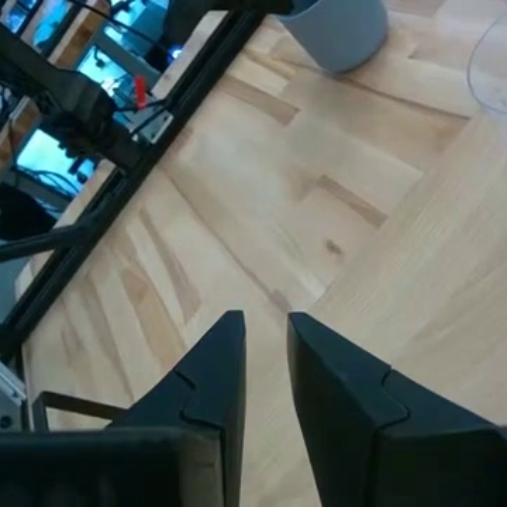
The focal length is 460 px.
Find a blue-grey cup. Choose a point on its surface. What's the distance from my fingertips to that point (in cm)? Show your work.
Where the fingertips would meet: pixel (277, 330), depth ≈ 10.9 cm
Blue-grey cup: pixel (340, 27), depth ≈ 42.4 cm
Ahead = object depth - fingertip depth = 42.4 - 10.9 = 31.5 cm
Right of the fingertips ≈ 8.9 cm
Down from the fingertips ≈ -22.7 cm
Total distance = sqrt(ahead^2 + right^2 + down^2) = sqrt(31.5^2 + 8.9^2 + (-22.7)^2) = 39.8 cm
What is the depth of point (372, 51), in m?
0.45
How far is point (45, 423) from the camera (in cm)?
25.2
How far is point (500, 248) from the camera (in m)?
0.26
